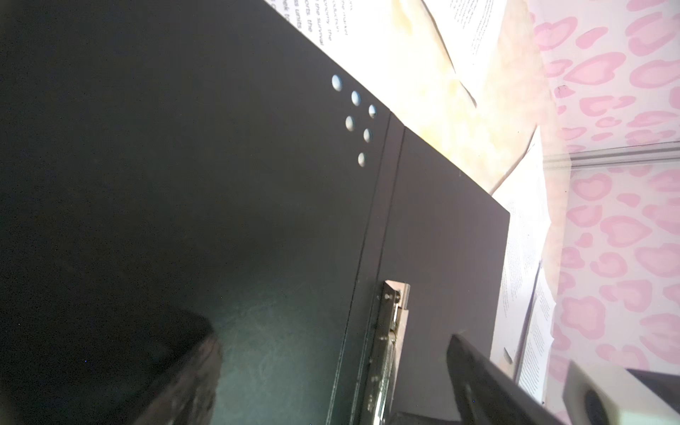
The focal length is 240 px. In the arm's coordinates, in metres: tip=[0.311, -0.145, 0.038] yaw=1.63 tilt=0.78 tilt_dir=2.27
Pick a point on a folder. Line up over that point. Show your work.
Folder: at (220, 184)
Where the gripper would land: (289, 319)
Gap right in the picture: about -0.031 m
Gap up in the picture: about 0.062 m
Picture right, in the arm's axes = (cos(yaw), sin(yaw)) = (cos(1.63), sin(1.63)) = (-0.059, 0.998)
Picture up, in the arm's axes = (-sin(yaw), cos(yaw)) = (-0.998, -0.059)
Move = gap right * picture right + gap up * picture up = -0.031 * (-0.059, 0.998) + 0.062 * (-0.998, -0.059) = (-0.060, -0.035) m
New position = tip + move = (0.311, -0.145) + (-0.060, -0.035) = (0.251, -0.180) m
Distance to move = sqrt((-0.060)^2 + (-0.035)^2) = 0.069 m
Lined up before moving (within 0.02 m)? 0.069 >= 0.02, so no
